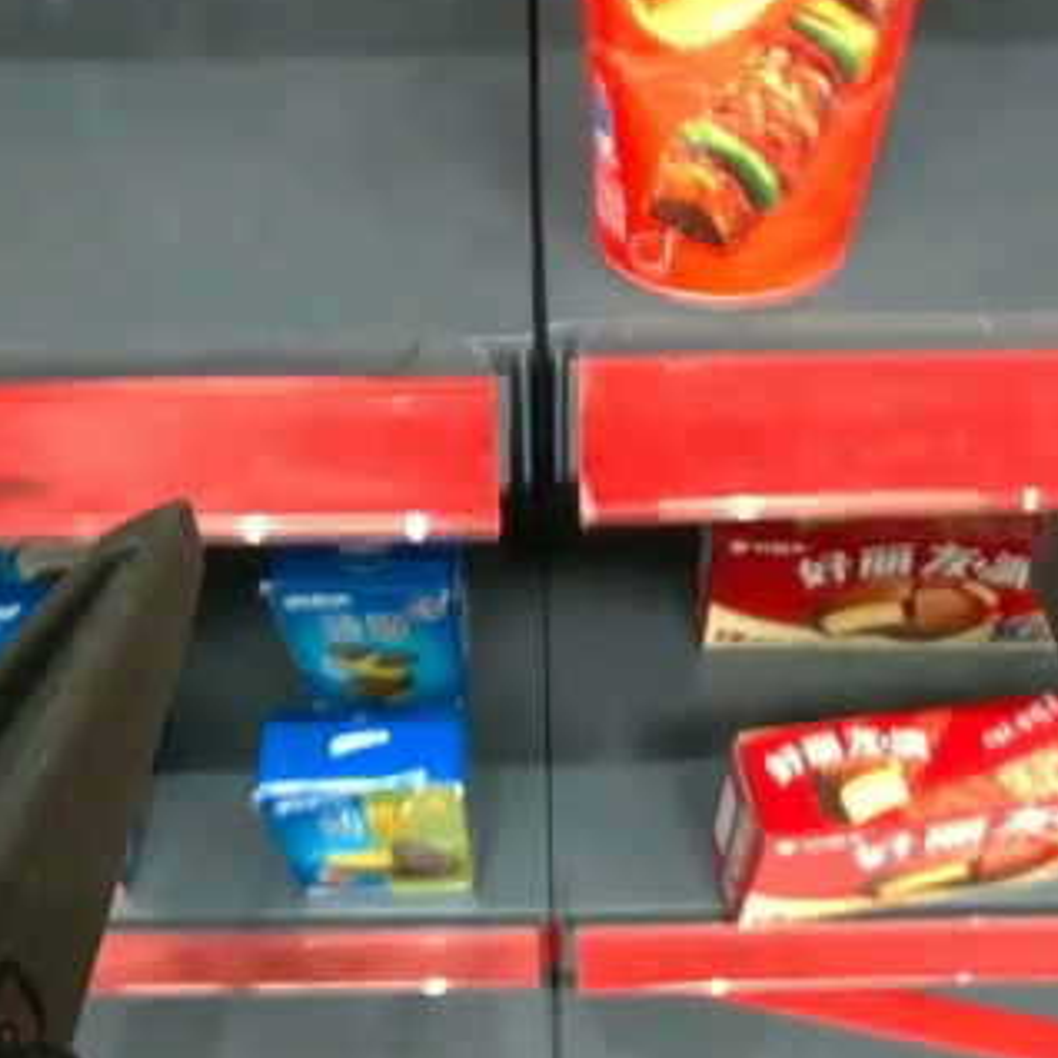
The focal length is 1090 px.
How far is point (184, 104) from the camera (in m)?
0.333
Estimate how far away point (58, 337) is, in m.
0.272
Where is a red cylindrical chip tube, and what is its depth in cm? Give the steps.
Position in the image: (746, 128)
Edges: (593, 141), (876, 141)
Size in the image = 876 - 593 = 283 px
Actual size ~ 6.5 cm
Depth = focal length * actual size / size in the image = 1090 * 6.5 / 283 = 25.0 cm
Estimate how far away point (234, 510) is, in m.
0.282
